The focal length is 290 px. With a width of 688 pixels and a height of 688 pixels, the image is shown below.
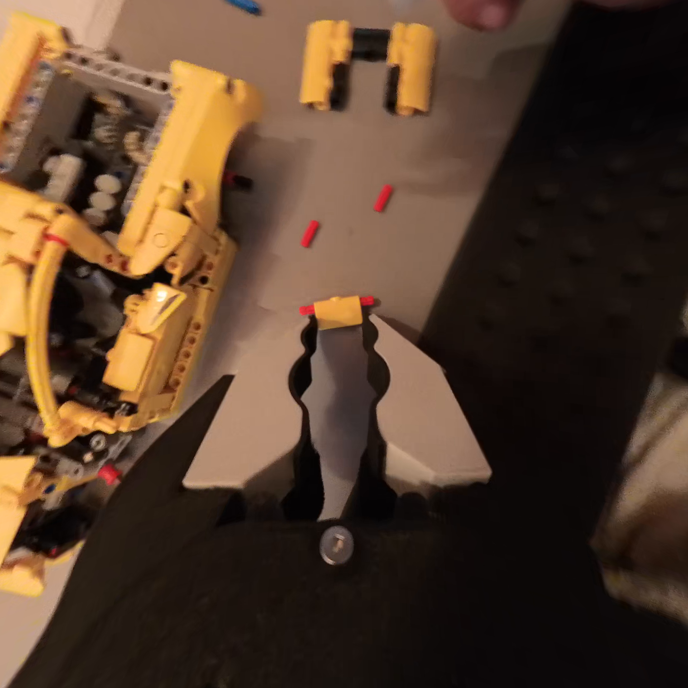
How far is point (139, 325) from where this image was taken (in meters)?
0.121

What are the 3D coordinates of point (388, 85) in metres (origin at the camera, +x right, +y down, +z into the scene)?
(0.025, -0.142, 0.159)

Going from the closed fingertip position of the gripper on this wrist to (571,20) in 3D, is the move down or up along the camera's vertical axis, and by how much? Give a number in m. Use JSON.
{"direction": "up", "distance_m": 0.155}

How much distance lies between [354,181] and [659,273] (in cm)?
15.2

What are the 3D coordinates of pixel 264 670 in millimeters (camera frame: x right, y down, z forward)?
(-10, 42, 38)

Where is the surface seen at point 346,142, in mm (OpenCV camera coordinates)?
(1, -116, 166)

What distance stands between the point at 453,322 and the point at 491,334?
18 mm

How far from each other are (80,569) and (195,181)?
132 millimetres

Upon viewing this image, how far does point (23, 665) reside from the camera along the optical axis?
0.041m

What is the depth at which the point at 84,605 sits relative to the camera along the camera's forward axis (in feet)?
0.150

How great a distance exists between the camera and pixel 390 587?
0.045m

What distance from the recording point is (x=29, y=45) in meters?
0.126

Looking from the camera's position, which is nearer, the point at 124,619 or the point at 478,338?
the point at 124,619

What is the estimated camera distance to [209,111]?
0.121m

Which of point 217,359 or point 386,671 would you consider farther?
point 217,359

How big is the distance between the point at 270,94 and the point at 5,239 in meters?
0.151

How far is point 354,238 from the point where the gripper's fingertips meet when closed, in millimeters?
46

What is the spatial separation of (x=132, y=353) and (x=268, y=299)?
6.8cm

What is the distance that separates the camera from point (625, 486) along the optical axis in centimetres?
15.5

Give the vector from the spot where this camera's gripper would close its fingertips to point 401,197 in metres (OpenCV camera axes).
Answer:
(0.033, -0.068, 0.010)

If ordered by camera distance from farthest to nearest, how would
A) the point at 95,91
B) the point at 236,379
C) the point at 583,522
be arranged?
the point at 95,91, the point at 583,522, the point at 236,379

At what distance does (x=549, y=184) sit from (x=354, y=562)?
0.574 ft

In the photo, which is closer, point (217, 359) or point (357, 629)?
point (357, 629)

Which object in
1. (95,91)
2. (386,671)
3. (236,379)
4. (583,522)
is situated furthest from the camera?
(95,91)

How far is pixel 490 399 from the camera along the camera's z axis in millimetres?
132

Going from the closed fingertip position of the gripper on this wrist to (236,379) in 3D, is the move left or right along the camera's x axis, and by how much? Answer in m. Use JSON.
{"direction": "left", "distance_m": 0.034}

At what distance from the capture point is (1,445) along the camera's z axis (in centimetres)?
12.0
